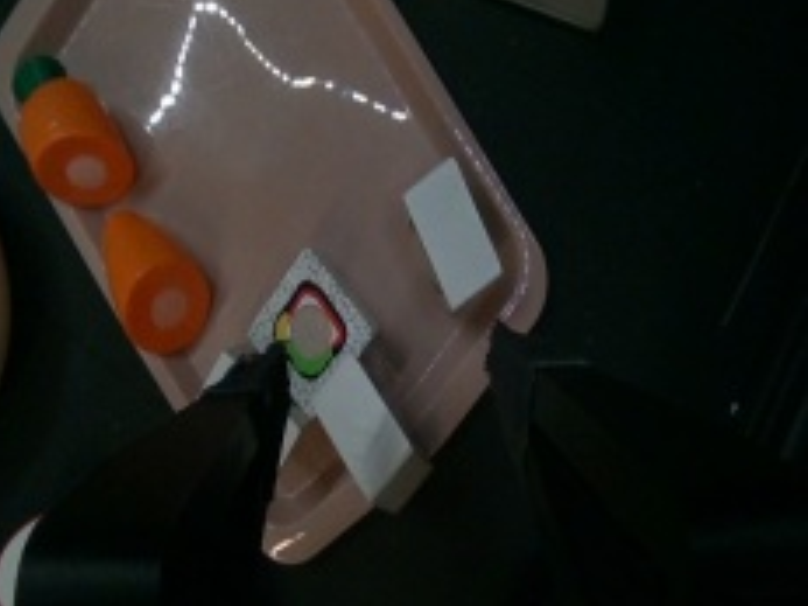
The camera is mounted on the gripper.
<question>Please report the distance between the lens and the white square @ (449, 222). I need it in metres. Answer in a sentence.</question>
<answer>The white square @ (449, 222) is at a depth of 0.20 metres.</answer>
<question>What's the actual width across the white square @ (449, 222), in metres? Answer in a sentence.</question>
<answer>To grasp the white square @ (449, 222), the gripper must open about 0.02 metres.</answer>
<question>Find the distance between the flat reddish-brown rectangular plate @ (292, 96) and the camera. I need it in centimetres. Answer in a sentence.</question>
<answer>The flat reddish-brown rectangular plate @ (292, 96) appears at a camera distance of 24 centimetres.</answer>
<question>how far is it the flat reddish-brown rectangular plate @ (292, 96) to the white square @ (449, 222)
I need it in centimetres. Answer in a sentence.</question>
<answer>The straight-line distance between the flat reddish-brown rectangular plate @ (292, 96) and the white square @ (449, 222) is 9 centimetres.</answer>
